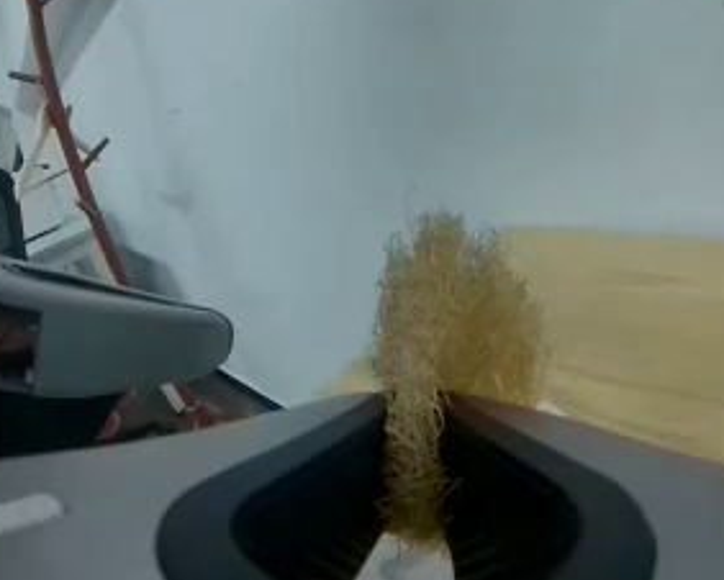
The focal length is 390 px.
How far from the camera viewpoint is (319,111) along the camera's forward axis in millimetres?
459

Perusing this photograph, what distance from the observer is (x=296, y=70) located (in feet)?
1.46

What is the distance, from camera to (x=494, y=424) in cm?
8.8

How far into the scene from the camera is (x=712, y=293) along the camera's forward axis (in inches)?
8.08

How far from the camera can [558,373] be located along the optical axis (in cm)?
21.3

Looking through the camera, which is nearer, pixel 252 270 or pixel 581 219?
pixel 581 219

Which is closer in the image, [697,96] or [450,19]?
[697,96]

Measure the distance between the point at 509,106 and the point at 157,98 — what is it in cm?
73.2

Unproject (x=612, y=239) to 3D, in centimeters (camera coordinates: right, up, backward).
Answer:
(22.1, 3.7, -30.0)

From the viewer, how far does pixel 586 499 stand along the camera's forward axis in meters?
0.06

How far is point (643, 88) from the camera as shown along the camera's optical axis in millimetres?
224

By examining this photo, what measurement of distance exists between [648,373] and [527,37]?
10.91 inches

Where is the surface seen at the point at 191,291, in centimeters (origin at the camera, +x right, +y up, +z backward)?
(-49.5, -1.5, -111.7)

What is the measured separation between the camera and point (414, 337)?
0.11 meters

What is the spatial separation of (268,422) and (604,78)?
1.069 ft

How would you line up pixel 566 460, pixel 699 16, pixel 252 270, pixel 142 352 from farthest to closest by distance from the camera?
1. pixel 252 270
2. pixel 699 16
3. pixel 142 352
4. pixel 566 460

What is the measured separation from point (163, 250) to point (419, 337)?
118.1 centimetres

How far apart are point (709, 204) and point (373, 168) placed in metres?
0.36

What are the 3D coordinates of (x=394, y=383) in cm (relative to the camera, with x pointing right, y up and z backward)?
(0.8, -2.5, -10.5)

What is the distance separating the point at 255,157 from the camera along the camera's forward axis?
59.1 centimetres

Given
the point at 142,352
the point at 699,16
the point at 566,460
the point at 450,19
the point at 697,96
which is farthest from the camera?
the point at 450,19

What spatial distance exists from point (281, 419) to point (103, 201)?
64.59 inches

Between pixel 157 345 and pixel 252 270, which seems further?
pixel 252 270
